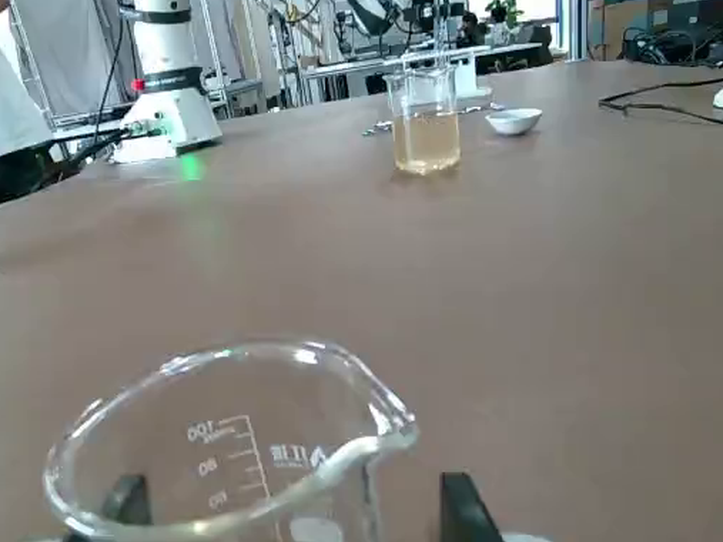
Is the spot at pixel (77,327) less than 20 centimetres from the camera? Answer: nope
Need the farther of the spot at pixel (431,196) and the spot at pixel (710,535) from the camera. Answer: spot at pixel (431,196)
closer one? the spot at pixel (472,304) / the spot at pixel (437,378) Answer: spot at pixel (437,378)
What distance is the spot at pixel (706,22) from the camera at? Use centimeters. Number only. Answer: 136.8
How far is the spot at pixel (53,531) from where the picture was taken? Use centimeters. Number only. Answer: 17.3
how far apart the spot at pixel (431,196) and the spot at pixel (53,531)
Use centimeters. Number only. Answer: 39.7
